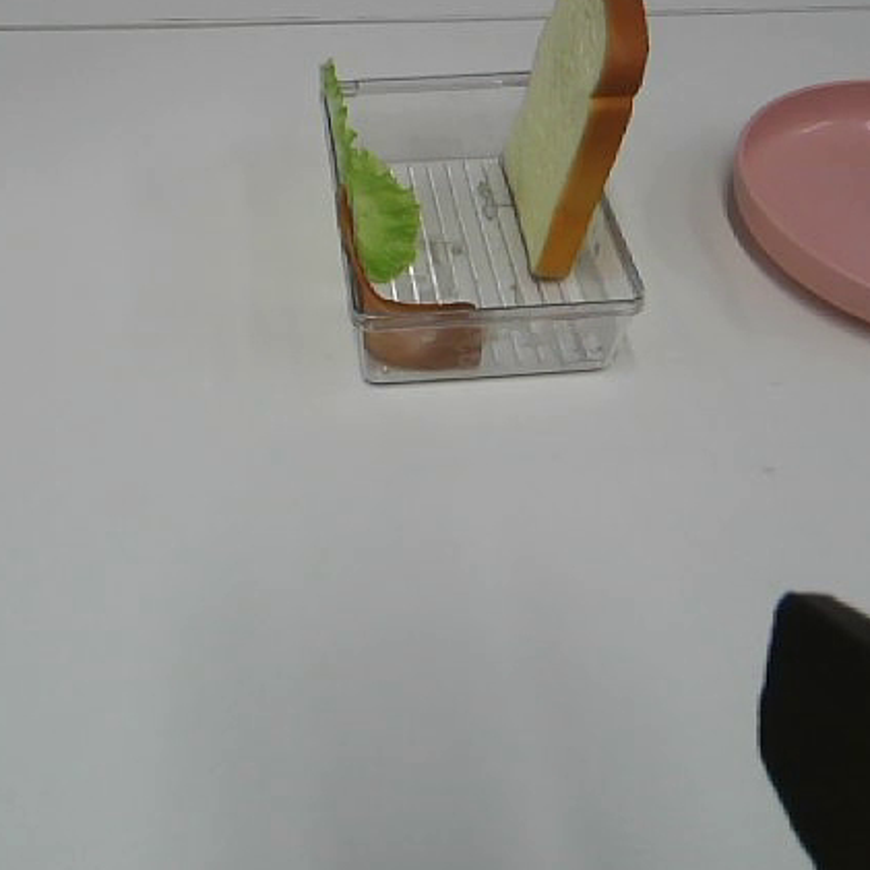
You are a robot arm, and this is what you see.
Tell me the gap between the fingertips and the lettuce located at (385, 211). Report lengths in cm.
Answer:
42.0 cm
